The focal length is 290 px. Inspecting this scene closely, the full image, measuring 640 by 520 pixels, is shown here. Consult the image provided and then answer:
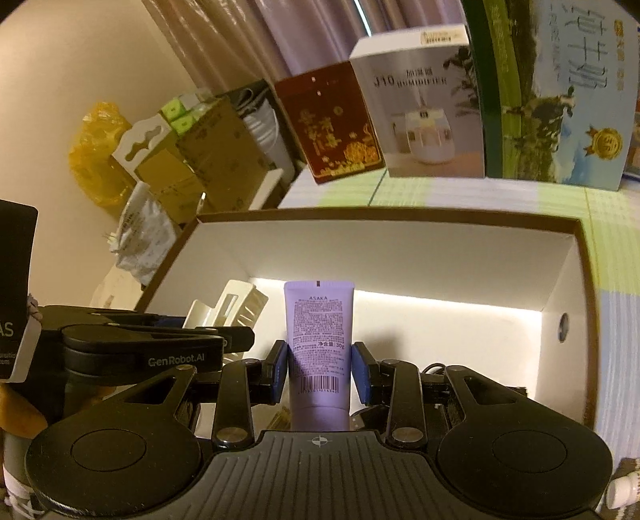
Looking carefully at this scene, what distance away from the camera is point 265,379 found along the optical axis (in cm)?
9.8

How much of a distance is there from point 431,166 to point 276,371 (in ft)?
1.096

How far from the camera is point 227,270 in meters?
0.337

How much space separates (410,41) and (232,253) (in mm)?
312

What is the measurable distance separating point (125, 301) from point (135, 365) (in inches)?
45.19

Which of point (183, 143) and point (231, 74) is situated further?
point (231, 74)

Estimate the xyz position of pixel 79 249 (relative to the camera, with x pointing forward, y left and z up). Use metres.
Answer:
(1.082, 1.143, 0.132)

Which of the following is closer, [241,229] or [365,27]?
[241,229]

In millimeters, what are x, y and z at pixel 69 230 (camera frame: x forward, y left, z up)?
(1019, 1165, 219)

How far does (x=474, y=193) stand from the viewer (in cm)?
31.7

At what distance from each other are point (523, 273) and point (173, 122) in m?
1.304

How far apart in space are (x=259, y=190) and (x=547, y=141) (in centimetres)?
107.8

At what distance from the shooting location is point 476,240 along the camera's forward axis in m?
0.176

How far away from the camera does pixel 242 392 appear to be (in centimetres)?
7.6

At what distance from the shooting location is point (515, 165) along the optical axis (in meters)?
0.285

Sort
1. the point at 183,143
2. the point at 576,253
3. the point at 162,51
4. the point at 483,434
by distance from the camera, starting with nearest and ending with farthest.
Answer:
1. the point at 483,434
2. the point at 576,253
3. the point at 183,143
4. the point at 162,51

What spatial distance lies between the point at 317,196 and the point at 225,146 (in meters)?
0.755

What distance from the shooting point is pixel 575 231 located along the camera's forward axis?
0.424 ft

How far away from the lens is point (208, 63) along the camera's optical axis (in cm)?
123.1

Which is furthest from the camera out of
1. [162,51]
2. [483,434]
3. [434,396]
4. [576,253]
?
[162,51]

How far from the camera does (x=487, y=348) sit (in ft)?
0.709

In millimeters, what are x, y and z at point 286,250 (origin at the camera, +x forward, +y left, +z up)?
(280, 31, 25)

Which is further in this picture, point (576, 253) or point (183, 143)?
point (183, 143)
